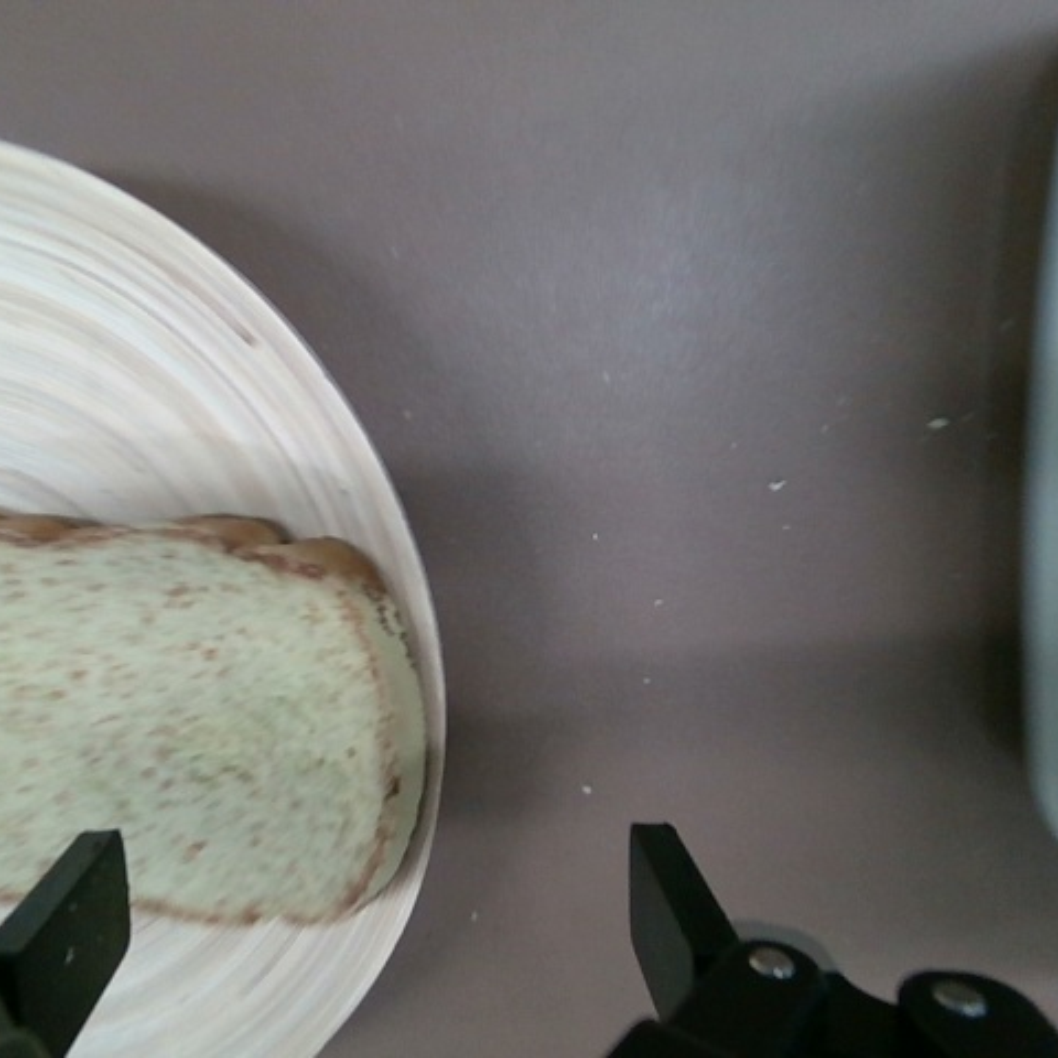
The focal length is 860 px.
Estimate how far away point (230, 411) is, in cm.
22.3
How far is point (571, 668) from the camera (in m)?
0.26
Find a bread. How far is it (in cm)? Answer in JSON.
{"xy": [197, 684], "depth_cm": 22.6}
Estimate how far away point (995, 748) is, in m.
0.26
